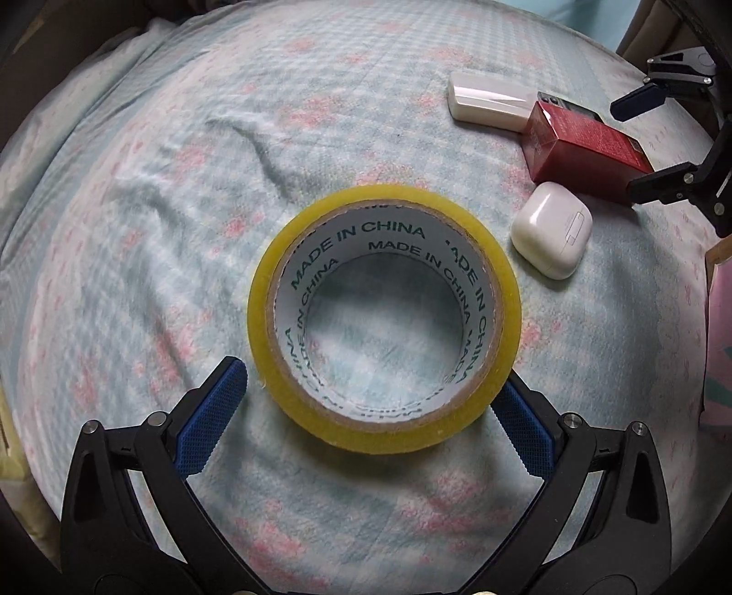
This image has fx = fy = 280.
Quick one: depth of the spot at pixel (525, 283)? 12.7 cm
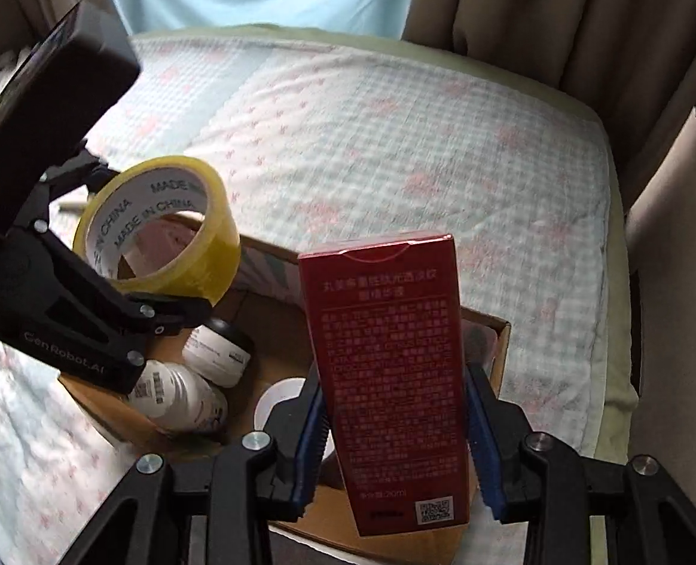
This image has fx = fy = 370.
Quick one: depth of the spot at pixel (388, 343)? 9.6 cm
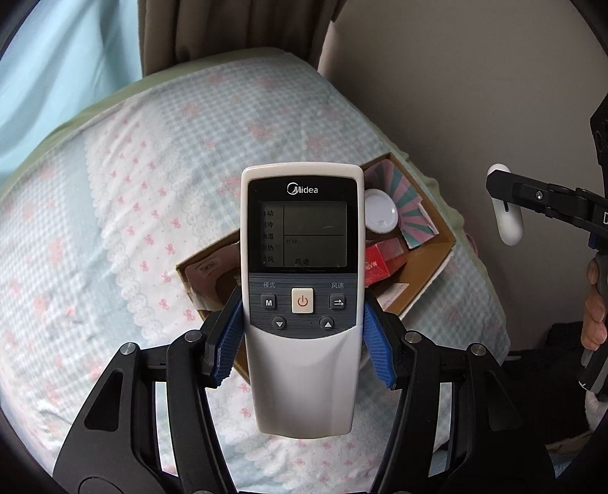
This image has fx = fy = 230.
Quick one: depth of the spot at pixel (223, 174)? 34.7 cm
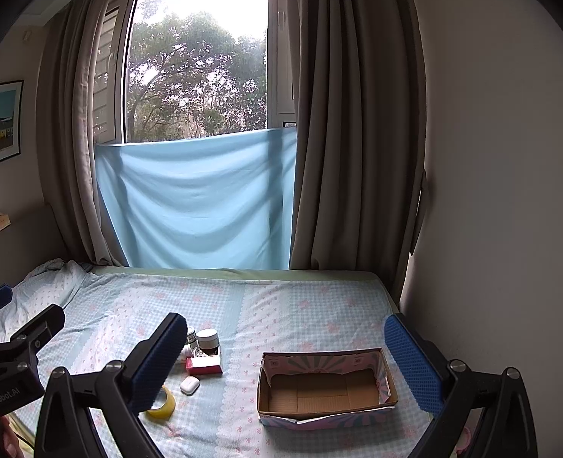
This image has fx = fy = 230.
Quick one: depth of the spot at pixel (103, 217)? 108.6 cm
